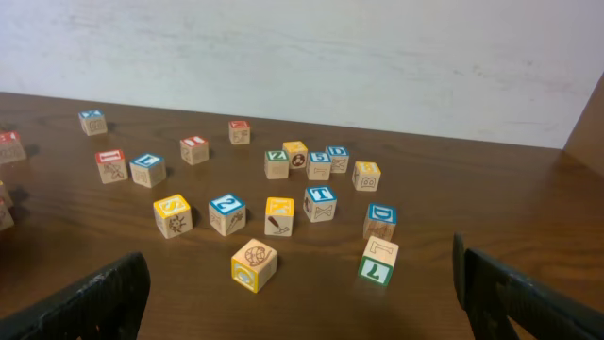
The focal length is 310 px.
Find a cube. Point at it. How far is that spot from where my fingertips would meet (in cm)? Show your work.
Where the fingertips would meet: at (298, 281), depth ~ 9.5 cm
Cube: at (255, 259), depth ~ 27.1 cm
Forward = object depth - fingertip depth = 27.1 - 9.5 = 17.6 cm
Right of the fingertips ~ -3.9 cm
Down from the fingertips ~ 4.5 cm
Straight-line distance = sqrt(forward**2 + right**2 + down**2) = sqrt(17.6**2 + (-3.9)**2 + 4.5**2) = 18.6 cm
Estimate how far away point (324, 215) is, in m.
0.36
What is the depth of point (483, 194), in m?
0.46
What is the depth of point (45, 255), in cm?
28.8
